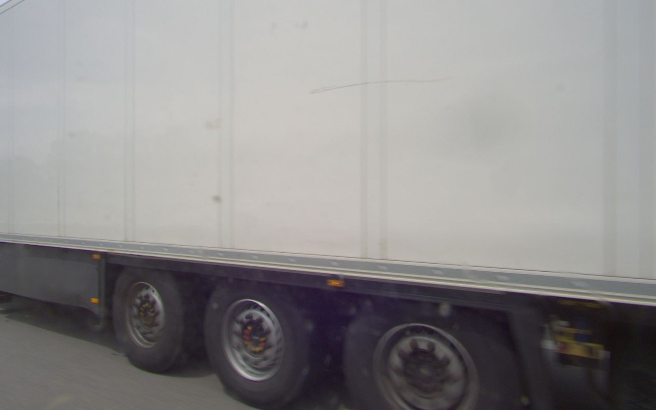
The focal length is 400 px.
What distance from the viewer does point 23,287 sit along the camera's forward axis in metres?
5.06

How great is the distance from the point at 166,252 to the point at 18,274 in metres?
4.38

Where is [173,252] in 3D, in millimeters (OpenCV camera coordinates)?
(-1295, 380, 3263)

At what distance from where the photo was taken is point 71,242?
4.14 m

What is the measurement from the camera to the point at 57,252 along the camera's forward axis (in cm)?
433

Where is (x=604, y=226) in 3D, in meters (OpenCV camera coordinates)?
(1.26, 0.09, 1.87)

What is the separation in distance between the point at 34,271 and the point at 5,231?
773mm

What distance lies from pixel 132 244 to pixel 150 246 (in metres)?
0.29

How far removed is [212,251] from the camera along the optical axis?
10.0ft

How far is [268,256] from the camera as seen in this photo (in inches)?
112

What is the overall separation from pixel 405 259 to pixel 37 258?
4696 millimetres

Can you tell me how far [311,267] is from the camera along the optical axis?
261 cm

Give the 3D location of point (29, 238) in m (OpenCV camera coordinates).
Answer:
(-3.61, 0.39, 4.61)

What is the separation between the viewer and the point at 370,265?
7.72 feet

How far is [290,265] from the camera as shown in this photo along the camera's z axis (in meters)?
2.71

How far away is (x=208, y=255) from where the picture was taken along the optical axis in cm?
308
